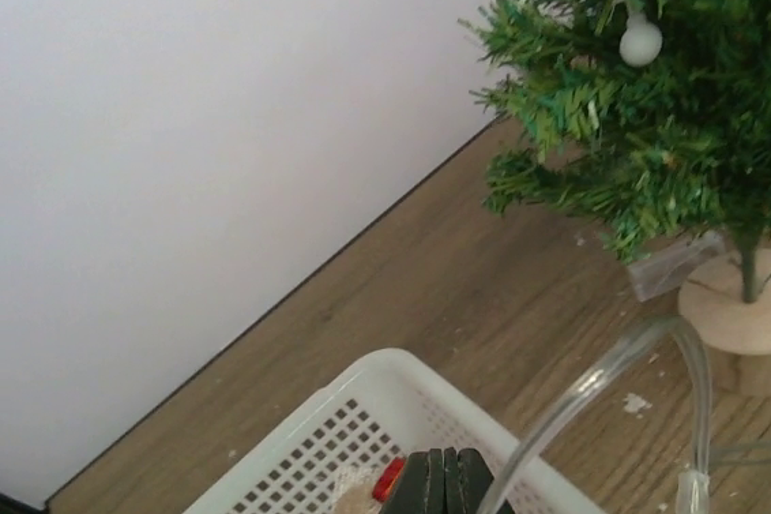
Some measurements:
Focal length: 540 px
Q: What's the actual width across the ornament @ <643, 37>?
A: 1.5 cm
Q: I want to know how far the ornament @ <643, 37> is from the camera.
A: 20.1 cm
